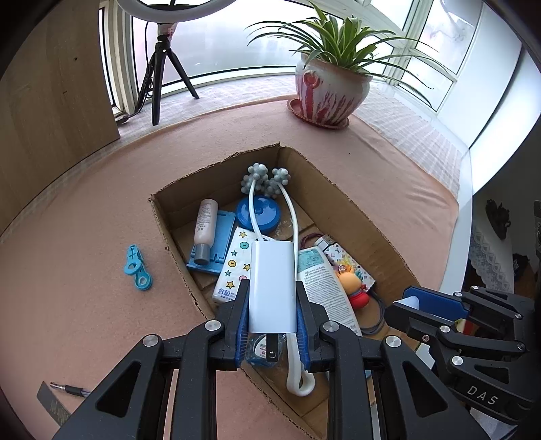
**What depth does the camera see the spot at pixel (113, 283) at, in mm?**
183mm.

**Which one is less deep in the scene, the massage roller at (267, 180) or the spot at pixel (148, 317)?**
The spot at pixel (148, 317).

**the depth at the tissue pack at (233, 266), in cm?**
18.9cm.

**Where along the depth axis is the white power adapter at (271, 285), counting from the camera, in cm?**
10.0cm.

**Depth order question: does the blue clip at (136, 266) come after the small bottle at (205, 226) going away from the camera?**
No.

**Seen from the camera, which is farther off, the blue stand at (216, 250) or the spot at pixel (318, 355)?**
The blue stand at (216, 250).

